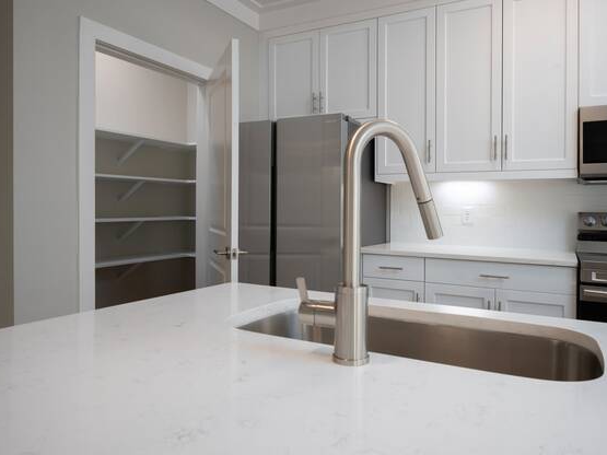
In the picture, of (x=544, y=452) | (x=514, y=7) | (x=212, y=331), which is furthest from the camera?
(x=514, y=7)

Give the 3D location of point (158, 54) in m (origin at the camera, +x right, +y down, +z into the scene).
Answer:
(-0.81, -0.96, 2.51)

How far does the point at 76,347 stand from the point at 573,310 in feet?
7.34

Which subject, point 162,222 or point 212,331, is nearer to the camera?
point 212,331

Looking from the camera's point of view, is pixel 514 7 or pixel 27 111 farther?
pixel 514 7

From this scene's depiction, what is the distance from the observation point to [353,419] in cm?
54

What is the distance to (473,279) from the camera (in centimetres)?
247

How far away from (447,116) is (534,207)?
0.80m

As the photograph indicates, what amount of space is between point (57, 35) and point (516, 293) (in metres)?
2.53

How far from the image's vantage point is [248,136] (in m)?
2.94

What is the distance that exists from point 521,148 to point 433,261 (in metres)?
0.81

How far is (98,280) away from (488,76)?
3.18 m

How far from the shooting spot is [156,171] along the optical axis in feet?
13.0

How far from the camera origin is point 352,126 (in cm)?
280

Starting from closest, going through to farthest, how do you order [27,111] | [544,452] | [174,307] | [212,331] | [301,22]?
[544,452] → [212,331] → [174,307] → [27,111] → [301,22]

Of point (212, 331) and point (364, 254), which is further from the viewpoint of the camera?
point (364, 254)

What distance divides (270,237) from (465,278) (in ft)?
3.89

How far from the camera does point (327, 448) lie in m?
0.48

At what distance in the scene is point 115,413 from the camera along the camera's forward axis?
560 millimetres

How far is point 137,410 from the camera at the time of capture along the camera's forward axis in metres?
0.57

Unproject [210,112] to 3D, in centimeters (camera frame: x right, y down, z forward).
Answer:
(-56, -70, 274)

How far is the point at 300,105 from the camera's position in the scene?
3.27 m

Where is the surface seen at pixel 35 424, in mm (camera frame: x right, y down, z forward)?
(-313, 230, 532)
